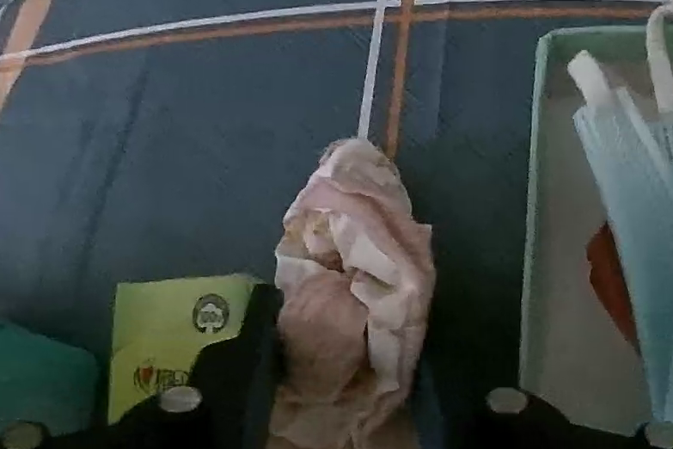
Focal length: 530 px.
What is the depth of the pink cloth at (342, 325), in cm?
10.9
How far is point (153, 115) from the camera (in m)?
0.194
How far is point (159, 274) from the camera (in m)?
0.166
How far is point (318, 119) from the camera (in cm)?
17.2
